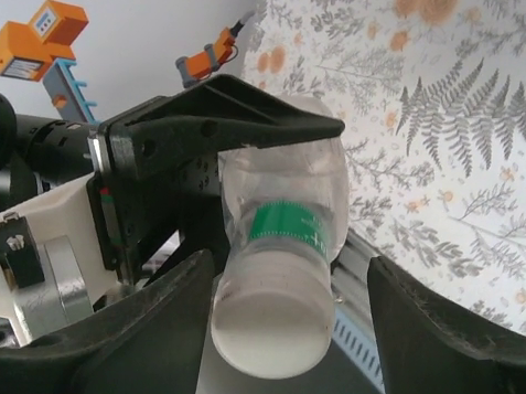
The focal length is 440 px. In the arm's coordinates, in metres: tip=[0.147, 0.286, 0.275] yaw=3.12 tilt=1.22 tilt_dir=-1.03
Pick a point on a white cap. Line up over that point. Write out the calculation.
White cap: at (274, 306)
Where the gripper would land: (289, 261)
Offset right in the image ≈ 0.011 m, after correcting for the viewing angle (in raw pixels, the point is left of the landing spot)
Offset up in the image ≈ -0.012 m
Image right, in the arm's axes = (cos(yaw), sin(yaw)) = (cos(3.12), sin(3.12)) = (-1.000, 0.022)
Image up, in the arm's axes = (-sin(yaw), cos(yaw)) = (-0.022, -1.000)
Move = offset right × image right + offset up × image up = 0.011 × (-1.000, 0.022) + (-0.012) × (-0.022, -1.000) = (-0.011, 0.012) m
Target = tip + move = (0.147, 0.286) + (-0.011, 0.012) = (0.136, 0.298) m
Distance to move = √((-0.011)² + 0.012²) = 0.016 m
Lined up to begin with (within 0.02 m)? 0.016 < 0.02, so yes
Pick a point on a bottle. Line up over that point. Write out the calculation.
Bottle: at (283, 193)
Where the gripper would land: (289, 261)
Offset right in the image ≈ -0.040 m
Offset up in the image ≈ 0.027 m
Image right, in the arm's axes = (cos(yaw), sin(yaw)) = (cos(3.12), sin(3.12)) = (-1.000, 0.022)
Image up, in the arm's axes = (-sin(yaw), cos(yaw)) = (-0.022, -1.000)
Move = offset right × image right + offset up × image up = -0.040 × (-1.000, 0.022) + 0.027 × (-0.022, -1.000) = (0.039, -0.028) m
Target = tip + move = (0.147, 0.286) + (0.039, -0.028) = (0.186, 0.258) m
Distance to move = √(0.039² + (-0.028)²) = 0.048 m
Lined up to begin with (within 0.02 m)? 0.048 ≥ 0.02, so no
